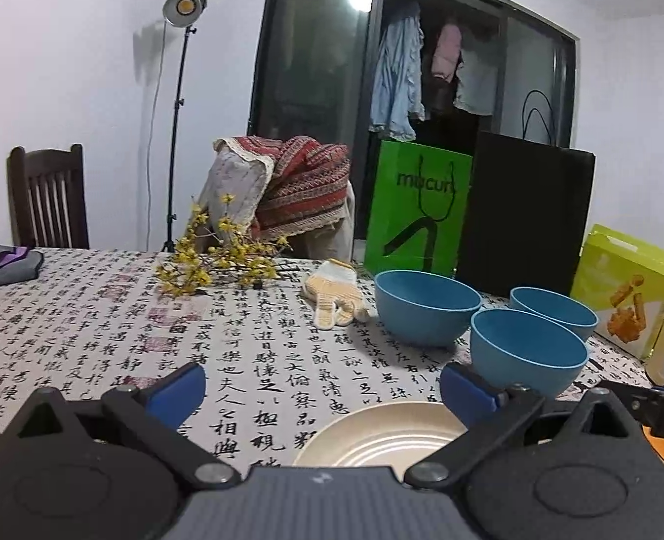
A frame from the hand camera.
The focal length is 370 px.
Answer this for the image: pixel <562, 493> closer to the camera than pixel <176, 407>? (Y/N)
Y
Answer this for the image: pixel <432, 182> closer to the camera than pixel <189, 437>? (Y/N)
N
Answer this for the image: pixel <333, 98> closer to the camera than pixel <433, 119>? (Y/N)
Y
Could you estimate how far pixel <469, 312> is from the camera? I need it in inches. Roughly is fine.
17
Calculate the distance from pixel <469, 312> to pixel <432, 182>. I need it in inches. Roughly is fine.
14
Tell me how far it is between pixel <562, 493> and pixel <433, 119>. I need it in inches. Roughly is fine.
132
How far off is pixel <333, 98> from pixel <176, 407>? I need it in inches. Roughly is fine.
89
